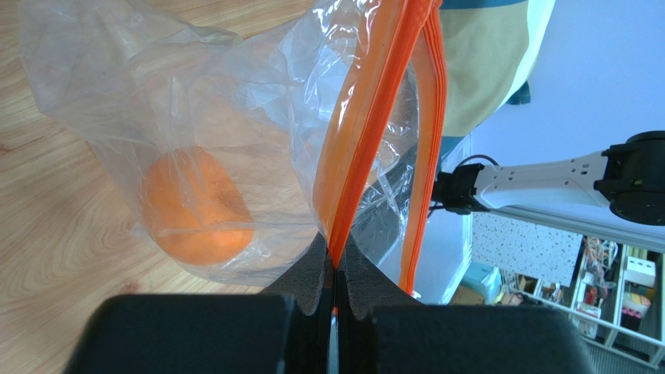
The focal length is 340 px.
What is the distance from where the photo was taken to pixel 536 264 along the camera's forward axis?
8.806ft

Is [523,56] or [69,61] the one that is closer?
[69,61]

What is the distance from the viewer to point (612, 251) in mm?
3878

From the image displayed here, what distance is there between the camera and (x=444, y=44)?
502mm

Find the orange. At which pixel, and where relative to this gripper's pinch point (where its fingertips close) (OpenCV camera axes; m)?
[195, 206], offset (-0.125, -0.004, 0.151)

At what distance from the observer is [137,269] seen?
0.962 feet

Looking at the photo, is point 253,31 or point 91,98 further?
point 253,31

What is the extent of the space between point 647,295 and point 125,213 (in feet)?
16.240

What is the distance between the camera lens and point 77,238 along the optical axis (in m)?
0.253

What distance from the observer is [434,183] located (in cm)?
66.2

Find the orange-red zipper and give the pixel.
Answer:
(367,124)

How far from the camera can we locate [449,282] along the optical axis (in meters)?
1.033

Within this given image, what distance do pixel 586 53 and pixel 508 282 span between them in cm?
398.1

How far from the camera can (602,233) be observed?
2.699ft

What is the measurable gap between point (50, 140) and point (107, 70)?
0.062 metres

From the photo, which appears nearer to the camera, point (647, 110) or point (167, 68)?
point (167, 68)

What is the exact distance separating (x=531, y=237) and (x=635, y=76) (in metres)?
2.229

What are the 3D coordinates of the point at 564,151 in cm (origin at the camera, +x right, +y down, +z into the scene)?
(54.5, -9.3, 80.1)

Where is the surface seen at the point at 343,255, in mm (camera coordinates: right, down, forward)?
(2, 21, 107)
